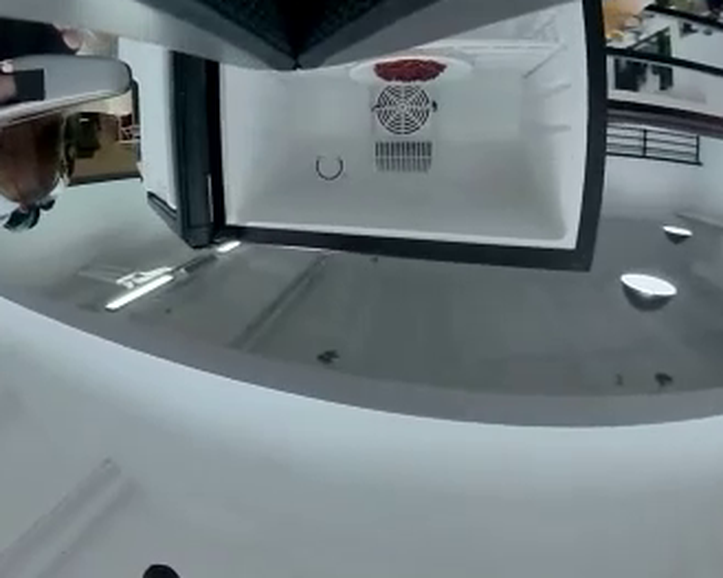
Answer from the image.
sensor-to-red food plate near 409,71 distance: 36 cm
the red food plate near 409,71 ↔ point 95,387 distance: 267 cm
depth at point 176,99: 28 cm
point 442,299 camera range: 408 cm
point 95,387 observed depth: 190 cm
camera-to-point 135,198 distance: 454 cm
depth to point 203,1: 5 cm
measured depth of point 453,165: 48 cm
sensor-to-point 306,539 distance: 187 cm
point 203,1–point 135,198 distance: 599 cm
